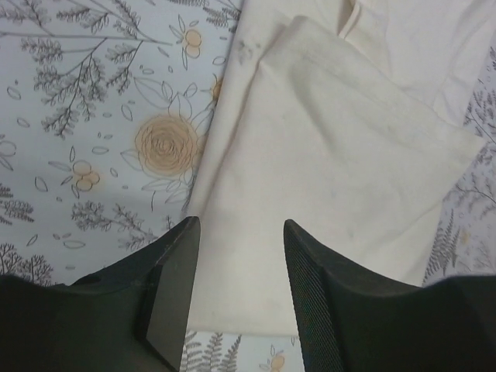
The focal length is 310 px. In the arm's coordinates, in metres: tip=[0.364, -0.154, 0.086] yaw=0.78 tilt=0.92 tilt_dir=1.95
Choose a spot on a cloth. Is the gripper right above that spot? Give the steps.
Cloth: at (335, 151)
Where the gripper would land: (196, 210)
Offset right in the image ≈ 0.107 m
Offset up in the image ≈ 0.042 m
Image right, in the arm's axes = (cos(yaw), sin(yaw)) = (cos(0.78), sin(0.78)) = (0.711, 0.703)
Image up, in the arm's axes = (-sin(yaw), cos(yaw)) = (-0.703, 0.711)
Move = offset right * image right + offset up * image up = 0.107 * (0.711, 0.703) + 0.042 * (-0.703, 0.711) = (0.047, 0.105) m
Target = tip + move = (0.364, -0.154) + (0.047, 0.105) = (0.411, -0.049) m
Distance to move = sqrt(0.047^2 + 0.105^2) = 0.115 m
Lined up (within 0.02 m)? 0.115 >= 0.02, so no
